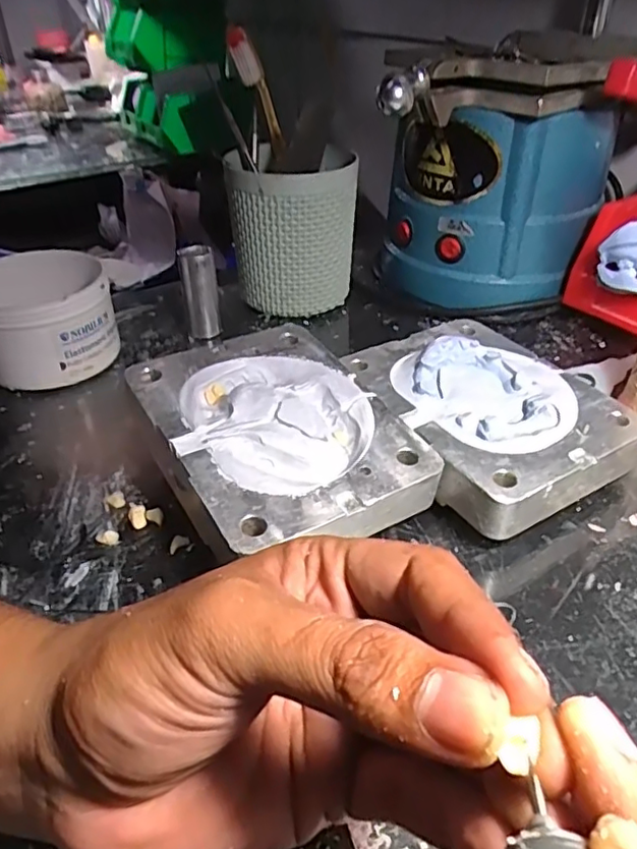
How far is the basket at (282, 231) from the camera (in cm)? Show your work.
Edges: (268, 144), (269, 316)
True span ≈ 12.9 cm
Apparent span = √((269 − 268)² + (316 − 144)²) = 172 px
Focal length ≈ 620 px
Distance = focal length × true span ÷ apparent span = 620 × 12.9 ÷ 172 = 46.5 cm
